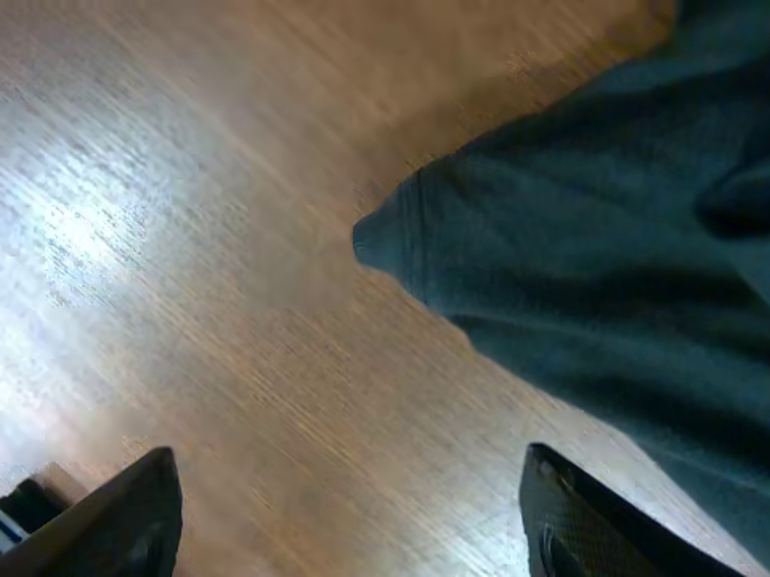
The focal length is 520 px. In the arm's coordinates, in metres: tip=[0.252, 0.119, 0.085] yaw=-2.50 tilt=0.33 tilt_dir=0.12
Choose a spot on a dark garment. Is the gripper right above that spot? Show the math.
Dark garment: pixel (629, 239)
Going straight down, the gripper lands at: (430, 310)
Error right in the image ~ 0.058 m
Error up in the image ~ 0.031 m
Image right, in the arm's axes = (cos(yaw), sin(yaw)) = (cos(-2.50), sin(-2.50)) = (-0.801, -0.598)
Image up, in the arm's axes = (-sin(yaw), cos(yaw)) = (0.598, -0.801)
Move = error right * image right + error up * image up = 0.058 * (-0.801, -0.598) + 0.031 * (0.598, -0.801) = (-0.028, -0.060) m
Target = tip + move = (0.252, 0.119) + (-0.028, -0.060) = (0.224, 0.059) m
Distance to move = sqrt((-0.028)**2 + (-0.060)**2) = 0.066 m
Lined up (within 0.02 m)? 0.066 >= 0.02, so no
